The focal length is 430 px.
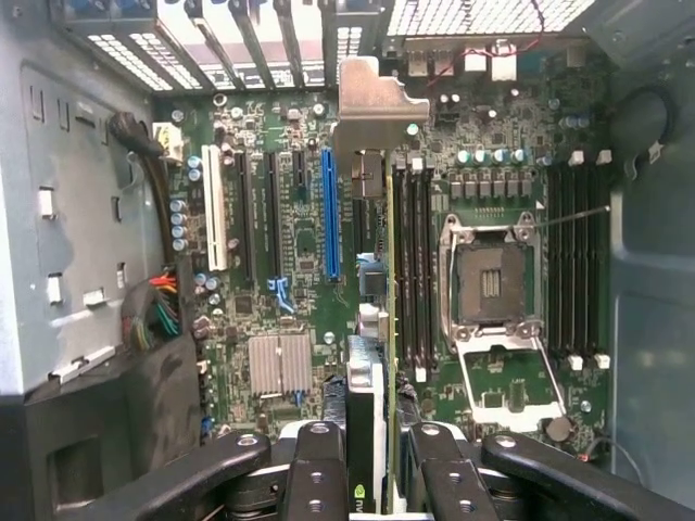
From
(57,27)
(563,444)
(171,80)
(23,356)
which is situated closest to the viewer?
(23,356)

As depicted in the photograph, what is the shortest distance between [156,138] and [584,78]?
302 millimetres

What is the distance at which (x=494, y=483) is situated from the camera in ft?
0.311

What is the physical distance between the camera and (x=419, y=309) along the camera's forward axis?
314 mm

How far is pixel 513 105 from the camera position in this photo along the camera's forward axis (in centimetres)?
30.7

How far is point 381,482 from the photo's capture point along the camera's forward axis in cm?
12.4

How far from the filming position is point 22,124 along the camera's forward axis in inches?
6.90

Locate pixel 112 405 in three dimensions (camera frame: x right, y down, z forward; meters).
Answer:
(-0.107, 0.064, 0.193)

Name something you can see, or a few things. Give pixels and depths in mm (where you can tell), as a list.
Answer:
- motherboard (277,316): 314 mm
- silver bracket (377,98)
- gpu (369,379): 129 mm
- open CPU socket (492,283): 316 mm
- slot openings (234,39): 223 mm

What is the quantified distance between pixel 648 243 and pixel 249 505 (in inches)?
11.82

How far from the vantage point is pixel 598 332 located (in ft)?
1.047

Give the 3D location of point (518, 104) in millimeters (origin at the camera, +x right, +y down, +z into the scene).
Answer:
(124, -116, 307)

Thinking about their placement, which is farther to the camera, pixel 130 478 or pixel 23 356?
pixel 130 478

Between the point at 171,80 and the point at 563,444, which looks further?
the point at 563,444

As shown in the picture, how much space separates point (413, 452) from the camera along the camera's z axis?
0.325 feet

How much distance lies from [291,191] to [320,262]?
5.5 cm

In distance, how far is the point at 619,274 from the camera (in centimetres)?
30.9

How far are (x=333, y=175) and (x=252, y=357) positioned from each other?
14.4cm
